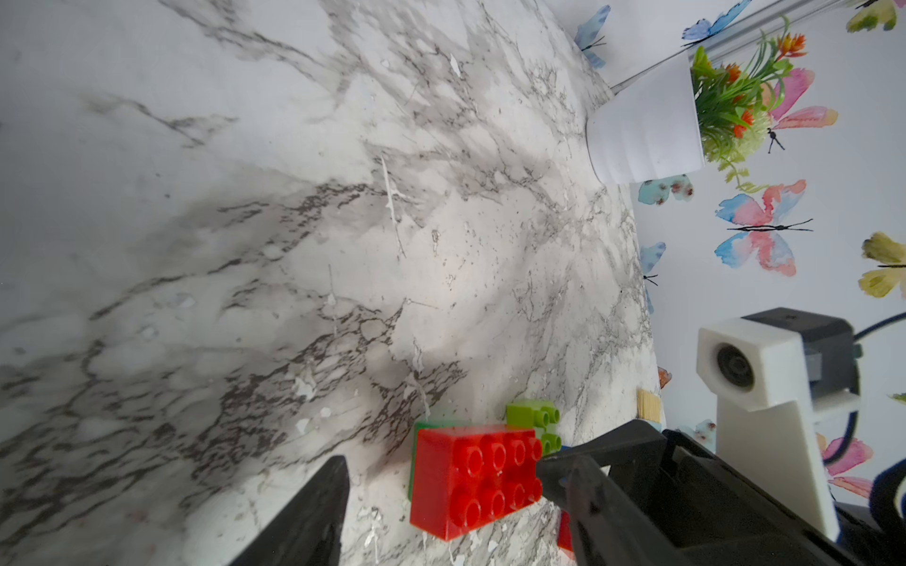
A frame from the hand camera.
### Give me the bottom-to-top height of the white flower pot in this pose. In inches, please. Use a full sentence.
As it sits, the white flower pot is 4 in tall.

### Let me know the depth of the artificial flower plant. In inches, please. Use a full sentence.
In camera coordinates, the artificial flower plant has a depth of 13 in.

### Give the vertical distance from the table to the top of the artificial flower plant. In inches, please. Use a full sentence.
The top of the artificial flower plant is 7 in above the table.

